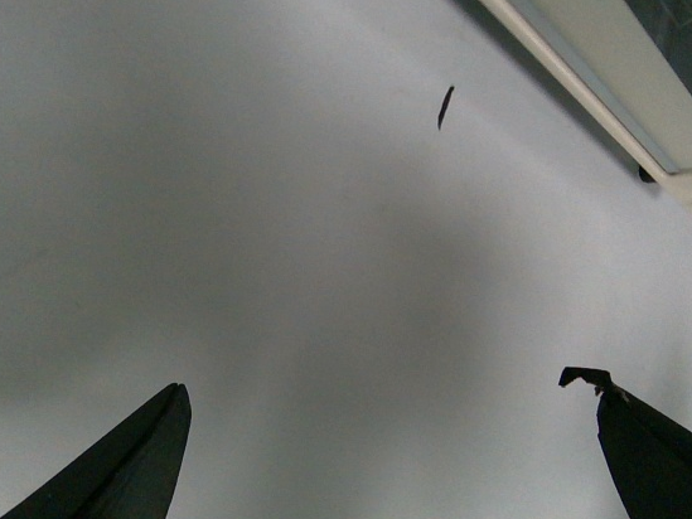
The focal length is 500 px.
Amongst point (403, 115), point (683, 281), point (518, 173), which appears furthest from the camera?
point (683, 281)

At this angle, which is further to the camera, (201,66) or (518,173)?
(518,173)

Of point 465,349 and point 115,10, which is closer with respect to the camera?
point 115,10

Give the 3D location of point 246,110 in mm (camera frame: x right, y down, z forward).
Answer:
(-33, -50, 169)

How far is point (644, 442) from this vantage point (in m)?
0.08

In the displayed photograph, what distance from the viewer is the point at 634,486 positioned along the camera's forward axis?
87mm

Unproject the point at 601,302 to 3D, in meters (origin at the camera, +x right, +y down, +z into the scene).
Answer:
(0.156, 0.027, 0.308)

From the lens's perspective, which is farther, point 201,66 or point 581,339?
point 581,339

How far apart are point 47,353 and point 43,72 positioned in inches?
2.98

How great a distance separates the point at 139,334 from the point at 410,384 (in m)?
0.12

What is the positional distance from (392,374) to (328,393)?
0.03 meters

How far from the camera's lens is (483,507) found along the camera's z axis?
242mm

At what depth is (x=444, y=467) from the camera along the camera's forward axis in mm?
225

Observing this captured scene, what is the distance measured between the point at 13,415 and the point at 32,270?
3.8 cm

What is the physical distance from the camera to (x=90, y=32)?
5.61 inches

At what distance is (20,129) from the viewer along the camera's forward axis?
132 millimetres

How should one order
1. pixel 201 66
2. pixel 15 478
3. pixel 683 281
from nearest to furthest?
1. pixel 15 478
2. pixel 201 66
3. pixel 683 281

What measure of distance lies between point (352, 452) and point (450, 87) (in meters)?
0.16

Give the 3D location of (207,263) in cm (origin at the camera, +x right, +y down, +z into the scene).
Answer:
(-4.4, 0.2, 16.0)

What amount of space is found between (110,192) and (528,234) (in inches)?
7.90

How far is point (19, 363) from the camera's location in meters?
0.13

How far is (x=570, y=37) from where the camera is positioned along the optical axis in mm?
210

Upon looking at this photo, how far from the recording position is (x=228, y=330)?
0.536 feet
